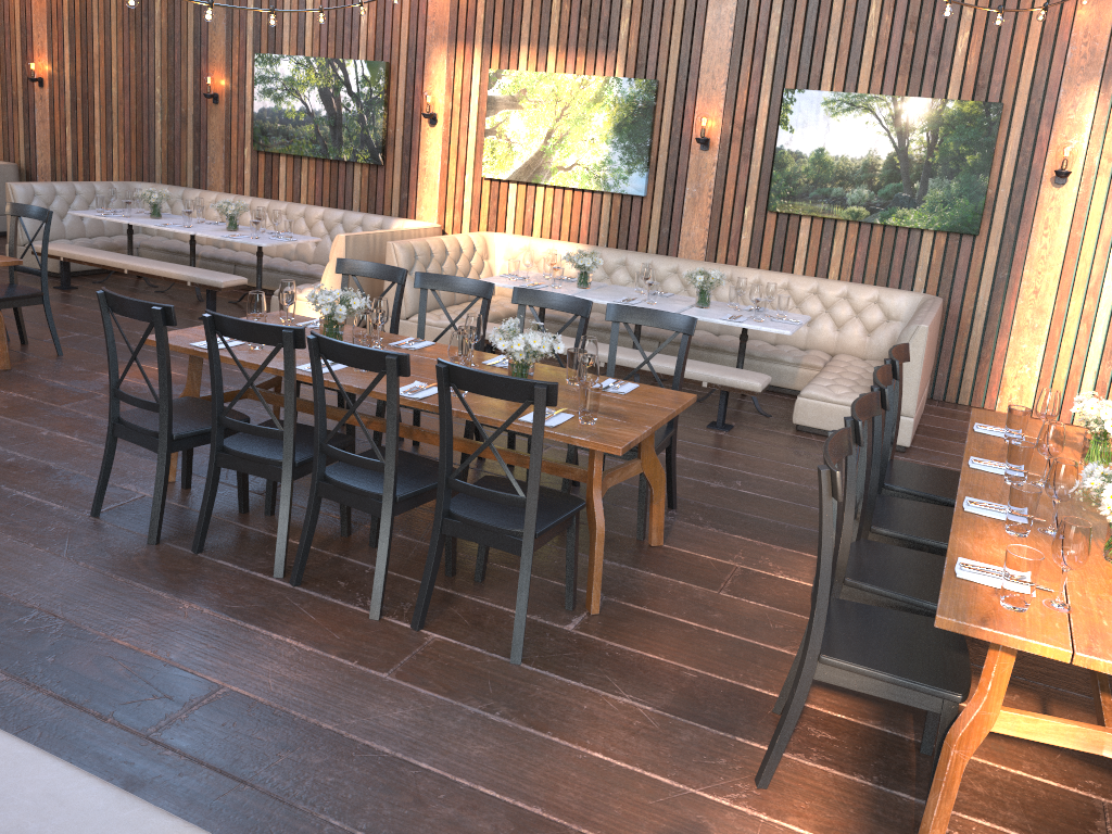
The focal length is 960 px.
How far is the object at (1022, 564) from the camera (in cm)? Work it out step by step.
Opposite edges: (1027, 545), (1008, 608)
Real size ≈ 17.5 cm
Apparent size = √((1027 - 1008)² + (608 - 545)²) = 66 px
Depth = focal length · real size / apparent size = 960 · 17.5 / 66 = 254.5 cm
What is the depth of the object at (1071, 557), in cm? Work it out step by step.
Opposite edges: (1078, 518), (1056, 609)
Real size ≈ 24.8 cm
Apparent size = √((1078 - 1056)² + (609 - 518)²) = 94 px
Depth = focal length · real size / apparent size = 960 · 24.8 / 94 = 253.3 cm
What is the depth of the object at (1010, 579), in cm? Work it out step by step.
Opposite edges: (955, 568), (1054, 591)
Real size ≈ 28.6 cm
Apparent size = √((1054 - 955)² + (591 - 568)²) = 102 px
Depth = focal length · real size / apparent size = 960 · 28.6 / 102 = 269.2 cm
